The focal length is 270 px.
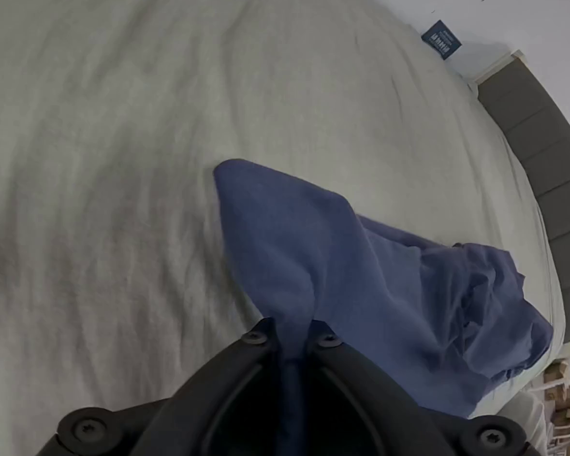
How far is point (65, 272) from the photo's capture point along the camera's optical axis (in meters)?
0.084

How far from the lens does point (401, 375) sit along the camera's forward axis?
0.156 metres

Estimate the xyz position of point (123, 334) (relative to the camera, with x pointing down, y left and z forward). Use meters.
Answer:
(0.042, 0.062, 0.091)

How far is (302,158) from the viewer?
176 millimetres

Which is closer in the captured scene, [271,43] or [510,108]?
[271,43]

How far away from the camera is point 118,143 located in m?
0.110

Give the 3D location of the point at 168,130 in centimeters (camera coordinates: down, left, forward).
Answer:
(-4.9, 6.0, 12.8)

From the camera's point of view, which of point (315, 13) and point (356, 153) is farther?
point (315, 13)

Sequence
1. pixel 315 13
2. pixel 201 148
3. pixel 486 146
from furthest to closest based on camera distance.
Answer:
1. pixel 486 146
2. pixel 315 13
3. pixel 201 148

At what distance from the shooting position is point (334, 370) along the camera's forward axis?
73mm

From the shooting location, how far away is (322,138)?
0.195 meters

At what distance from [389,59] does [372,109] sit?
0.184 meters

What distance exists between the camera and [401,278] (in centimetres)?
18.7

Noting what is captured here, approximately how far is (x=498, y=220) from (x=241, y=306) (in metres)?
0.508

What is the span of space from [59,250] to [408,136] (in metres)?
0.327

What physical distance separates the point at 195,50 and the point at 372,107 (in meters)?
0.185

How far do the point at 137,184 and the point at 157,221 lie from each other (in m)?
0.019

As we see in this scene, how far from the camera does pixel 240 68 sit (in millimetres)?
169

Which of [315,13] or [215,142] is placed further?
[315,13]

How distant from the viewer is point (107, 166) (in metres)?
0.105

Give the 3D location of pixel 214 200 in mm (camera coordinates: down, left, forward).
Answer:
(-13, 34, 131)

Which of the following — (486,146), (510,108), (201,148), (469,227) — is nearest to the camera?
(201,148)

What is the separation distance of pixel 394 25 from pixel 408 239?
652 millimetres
